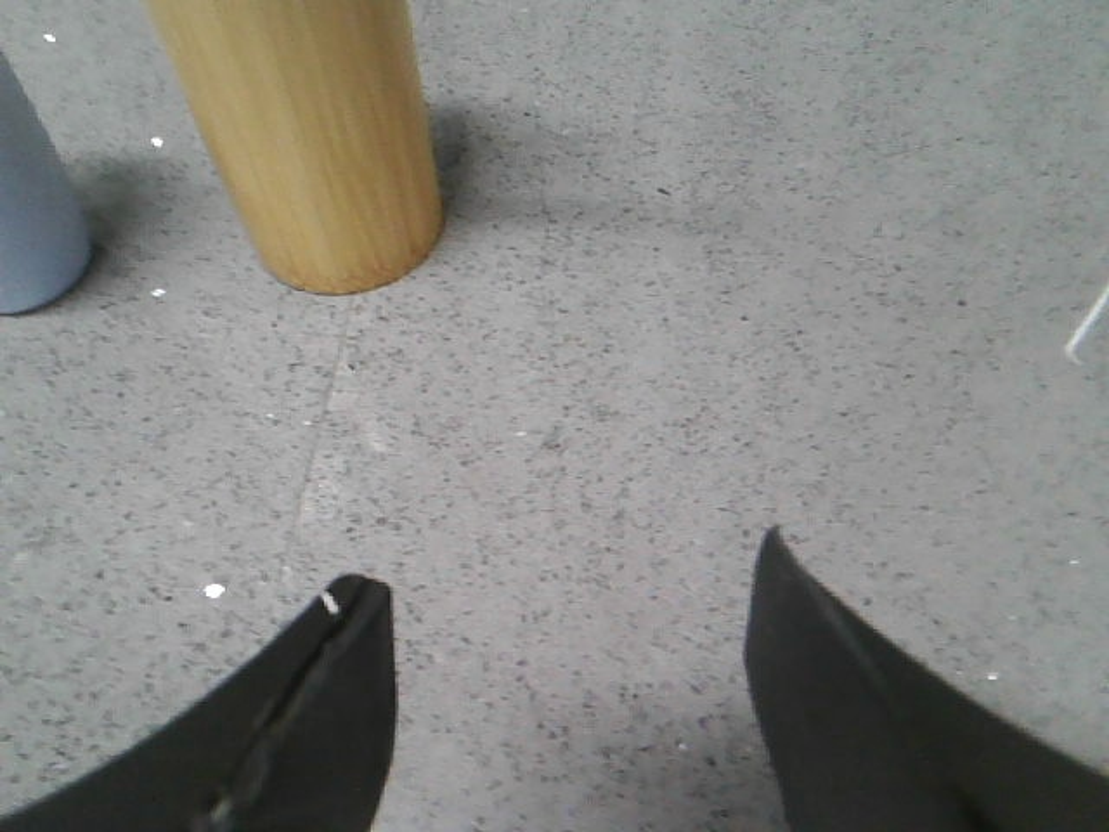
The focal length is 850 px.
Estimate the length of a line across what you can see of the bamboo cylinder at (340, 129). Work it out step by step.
True span ≈ 7.5 cm
Opposite edges: (211, 153), (424, 115)
Span in the image = sqrt((424 - 211)^2 + (153 - 115)^2) = 216 px
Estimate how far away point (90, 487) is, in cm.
29.9
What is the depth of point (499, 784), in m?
0.243
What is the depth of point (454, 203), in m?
0.370
